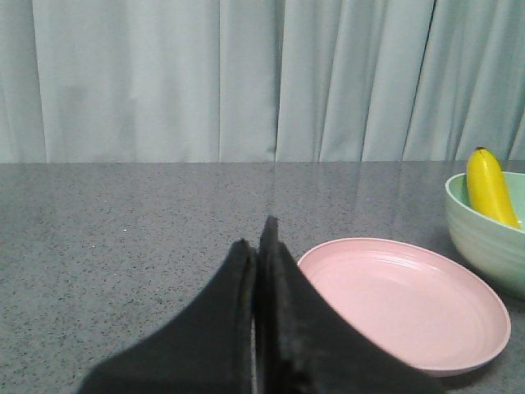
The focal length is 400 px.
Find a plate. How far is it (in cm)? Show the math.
Pixel: (410, 300)
Edges: (325, 242), (496, 356)
Size in pixels = sqrt((496 - 325)^2 + (356 - 242)^2) = 206 px
Real size ≈ 19.7 cm
Depth = focal length * real size / size in pixels = 400 * 19.7 / 206 = 38.3 cm
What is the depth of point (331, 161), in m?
0.86
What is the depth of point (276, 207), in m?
0.62
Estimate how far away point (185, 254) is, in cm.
48.2
